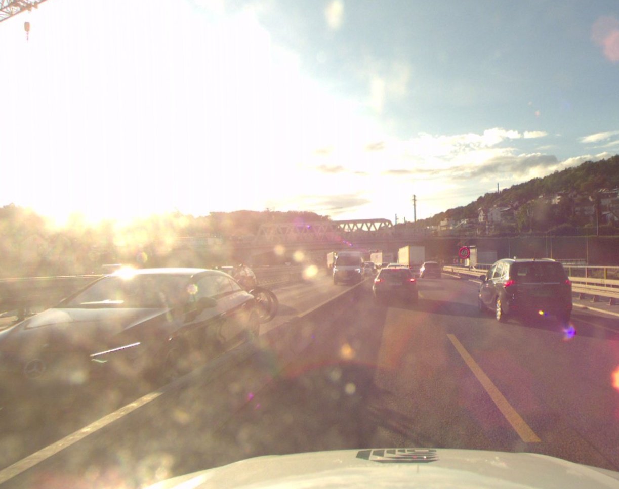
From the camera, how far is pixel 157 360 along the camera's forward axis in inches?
231

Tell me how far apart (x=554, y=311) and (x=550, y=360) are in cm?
389

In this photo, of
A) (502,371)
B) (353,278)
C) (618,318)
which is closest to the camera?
(502,371)

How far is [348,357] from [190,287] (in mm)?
3504

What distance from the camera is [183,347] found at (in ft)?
20.3

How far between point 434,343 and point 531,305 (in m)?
3.13

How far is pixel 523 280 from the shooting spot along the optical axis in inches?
423

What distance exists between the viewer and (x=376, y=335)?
1034 cm

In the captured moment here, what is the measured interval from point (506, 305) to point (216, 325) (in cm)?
704

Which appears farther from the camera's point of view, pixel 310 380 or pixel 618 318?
pixel 618 318

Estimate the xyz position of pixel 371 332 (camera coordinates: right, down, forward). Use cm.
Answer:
(145, 195, 1079)

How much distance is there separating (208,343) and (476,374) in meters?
3.60

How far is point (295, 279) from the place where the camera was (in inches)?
1689

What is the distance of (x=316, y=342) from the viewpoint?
9.71m

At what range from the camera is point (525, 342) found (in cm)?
877

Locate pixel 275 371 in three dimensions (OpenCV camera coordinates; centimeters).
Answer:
(-41, 170, 671)

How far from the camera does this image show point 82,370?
5.29 meters

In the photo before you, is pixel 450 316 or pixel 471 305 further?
pixel 471 305

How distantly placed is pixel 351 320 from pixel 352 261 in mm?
25338

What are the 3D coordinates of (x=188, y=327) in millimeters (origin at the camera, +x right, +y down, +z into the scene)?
(-1413, 1023, 6304)

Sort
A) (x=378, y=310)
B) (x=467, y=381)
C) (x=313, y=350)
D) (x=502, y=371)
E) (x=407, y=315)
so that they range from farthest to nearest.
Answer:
1. (x=378, y=310)
2. (x=407, y=315)
3. (x=313, y=350)
4. (x=502, y=371)
5. (x=467, y=381)

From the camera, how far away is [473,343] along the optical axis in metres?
8.85

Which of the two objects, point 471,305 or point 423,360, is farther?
point 471,305
